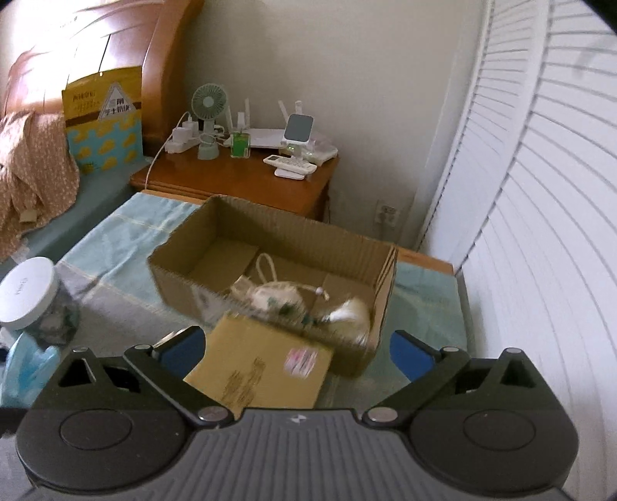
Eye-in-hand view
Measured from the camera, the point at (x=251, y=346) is 208 mm away.
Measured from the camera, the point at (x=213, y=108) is 660 mm away.
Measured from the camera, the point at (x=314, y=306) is 306 mm away.
